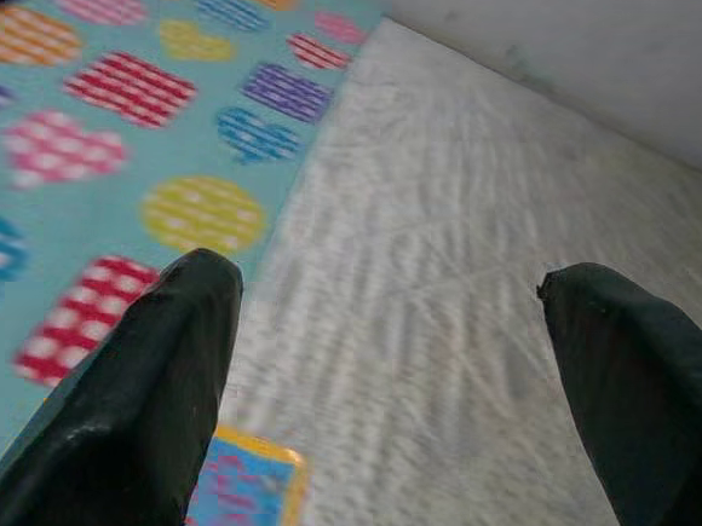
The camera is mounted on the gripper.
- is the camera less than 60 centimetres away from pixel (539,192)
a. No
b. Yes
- a.
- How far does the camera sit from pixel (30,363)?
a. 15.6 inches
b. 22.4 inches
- a.
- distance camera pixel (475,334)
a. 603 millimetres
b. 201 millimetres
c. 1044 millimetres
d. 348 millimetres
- a.
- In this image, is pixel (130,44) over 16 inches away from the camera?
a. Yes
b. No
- a.
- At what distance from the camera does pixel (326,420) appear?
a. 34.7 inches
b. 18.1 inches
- b.
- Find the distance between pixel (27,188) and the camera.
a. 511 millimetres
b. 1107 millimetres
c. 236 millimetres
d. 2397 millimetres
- a.
